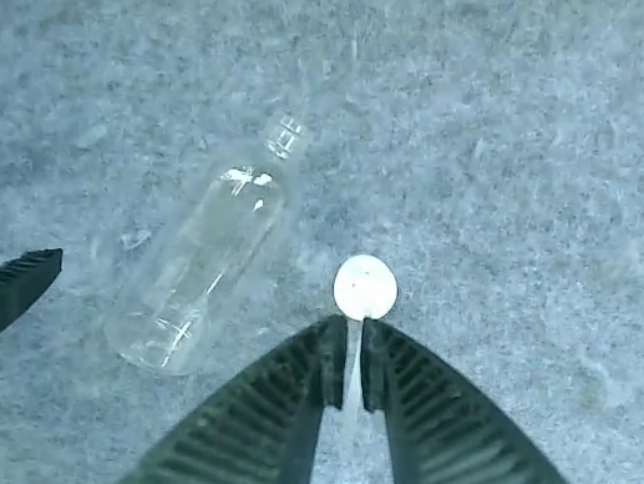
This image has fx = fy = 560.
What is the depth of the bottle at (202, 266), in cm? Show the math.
Real size ≈ 13.0 cm
Endpoints: (138, 365), (297, 122)
Apparent size = √((297 − 138)² + (365 − 122)²) = 290 px
Distance from the camera = focal length × real size / apparent size = 560 × 13.0 / 290 = 25.1 cm
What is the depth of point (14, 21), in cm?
23.4
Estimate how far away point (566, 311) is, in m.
0.247
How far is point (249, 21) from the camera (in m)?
0.233
